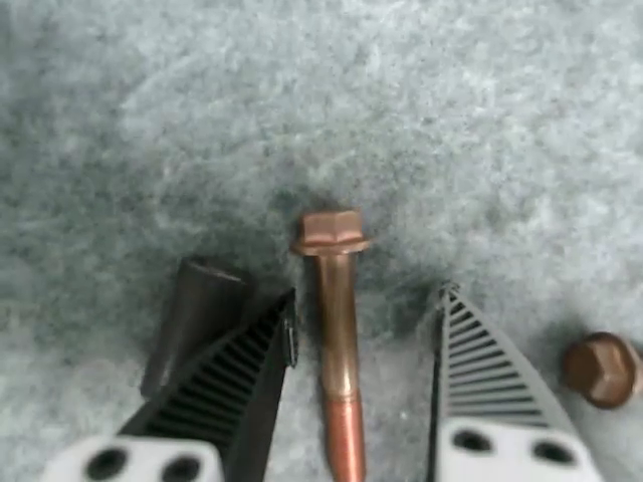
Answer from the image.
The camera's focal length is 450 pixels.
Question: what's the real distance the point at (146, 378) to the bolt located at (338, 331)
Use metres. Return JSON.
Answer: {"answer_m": 0.046}

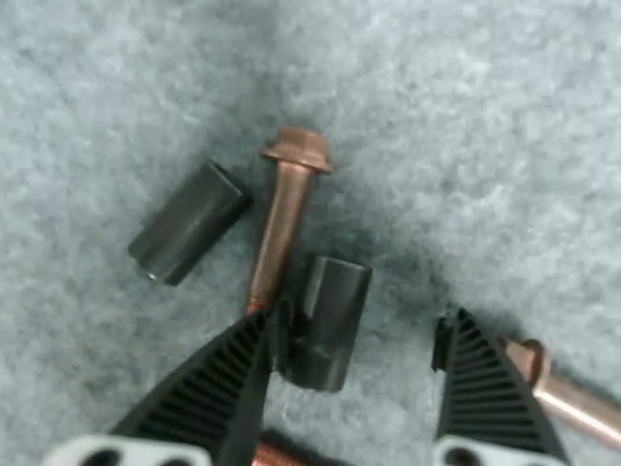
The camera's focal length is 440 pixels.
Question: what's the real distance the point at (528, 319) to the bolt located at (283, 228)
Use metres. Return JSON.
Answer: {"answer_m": 0.069}

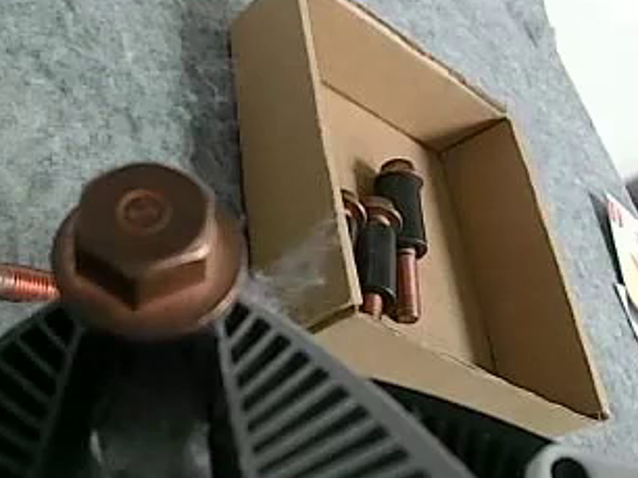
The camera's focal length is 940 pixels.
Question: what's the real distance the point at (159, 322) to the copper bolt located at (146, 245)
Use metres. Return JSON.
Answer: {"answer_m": 0.009}

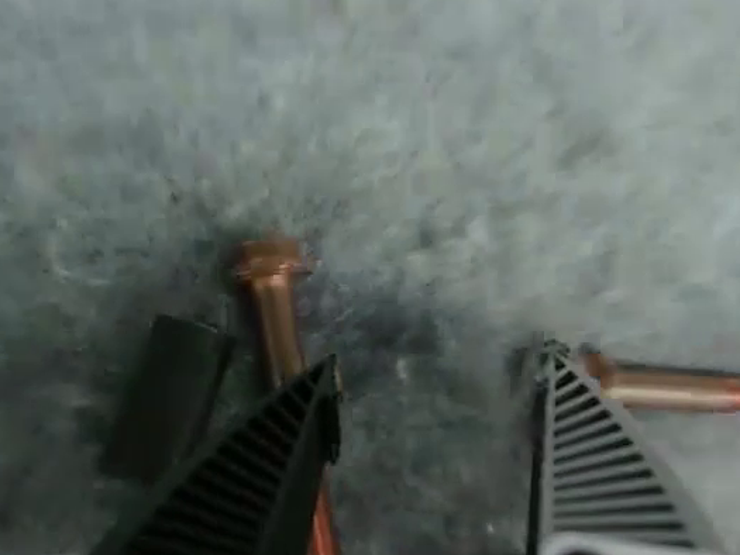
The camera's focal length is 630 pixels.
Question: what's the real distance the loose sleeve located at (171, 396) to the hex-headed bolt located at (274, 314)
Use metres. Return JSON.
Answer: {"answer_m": 0.027}

